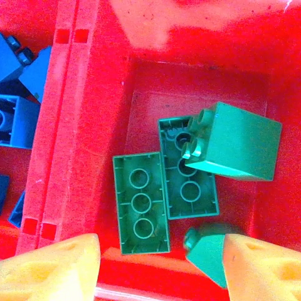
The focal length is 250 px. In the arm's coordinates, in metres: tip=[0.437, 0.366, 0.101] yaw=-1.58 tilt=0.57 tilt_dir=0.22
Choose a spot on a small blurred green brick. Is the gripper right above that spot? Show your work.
Small blurred green brick: pixel (207, 251)
Going straight down, the gripper lands at: (175, 219)
Error right in the picture ≈ 0.018 m
Error up in the picture ≈ -0.017 m
Picture right, in the arm's axes = (cos(yaw), sin(yaw)) = (cos(-1.58), sin(-1.58)) = (-0.009, -1.000)
Picture up, in the arm's axes = (-sin(yaw), cos(yaw)) = (1.000, -0.009)
Move = error right × picture right + error up × picture up = 0.018 × (-0.009, -1.000) + (-0.017) × (1.000, -0.009) = (-0.017, -0.018) m
Target = tip + move = (0.437, 0.366) + (-0.017, -0.018) = (0.420, 0.348) m
Distance to move = √((-0.017)² + (-0.018)²) = 0.025 m
Lined up (within 0.02 m)? 0.025 ≥ 0.02, so no
